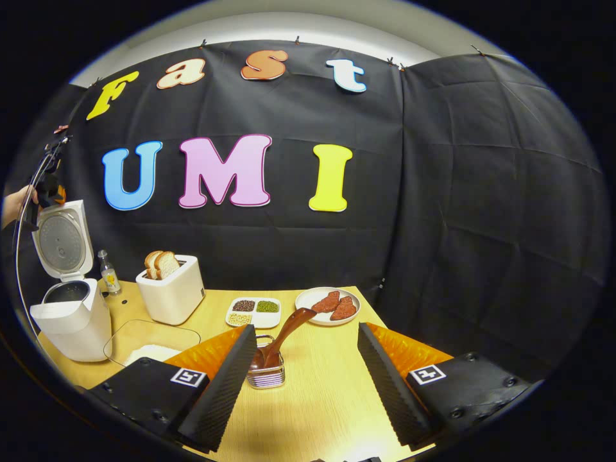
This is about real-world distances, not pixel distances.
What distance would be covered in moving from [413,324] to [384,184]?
2.426ft

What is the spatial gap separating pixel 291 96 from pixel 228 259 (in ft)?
2.57

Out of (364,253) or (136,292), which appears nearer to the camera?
(136,292)

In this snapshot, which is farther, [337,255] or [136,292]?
[337,255]

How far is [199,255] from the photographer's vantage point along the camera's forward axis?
0.71m

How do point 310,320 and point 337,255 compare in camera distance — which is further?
point 337,255

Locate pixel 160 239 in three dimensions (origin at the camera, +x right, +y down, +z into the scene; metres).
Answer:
(-0.577, 0.034, 0.647)

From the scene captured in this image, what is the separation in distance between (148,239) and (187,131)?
49.9 cm

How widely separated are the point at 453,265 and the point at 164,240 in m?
1.13

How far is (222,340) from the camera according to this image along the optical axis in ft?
0.35

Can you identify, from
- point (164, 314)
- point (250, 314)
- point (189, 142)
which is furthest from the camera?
point (189, 142)

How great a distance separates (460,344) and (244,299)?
0.87m

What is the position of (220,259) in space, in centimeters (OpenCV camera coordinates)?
(-33.7, 12.3, 73.1)

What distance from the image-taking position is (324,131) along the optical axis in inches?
28.63

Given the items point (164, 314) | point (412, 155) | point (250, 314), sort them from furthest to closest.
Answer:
point (412, 155) → point (250, 314) → point (164, 314)

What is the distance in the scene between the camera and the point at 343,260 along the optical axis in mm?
868

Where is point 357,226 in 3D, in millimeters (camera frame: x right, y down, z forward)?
(207, -24, 849)

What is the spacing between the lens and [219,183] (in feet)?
2.20

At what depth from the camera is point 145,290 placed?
0.38 m

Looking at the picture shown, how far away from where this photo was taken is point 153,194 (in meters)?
0.60

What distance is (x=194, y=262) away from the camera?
558 millimetres

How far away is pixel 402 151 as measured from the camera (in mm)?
842

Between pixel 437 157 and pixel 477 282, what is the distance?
1.937 ft
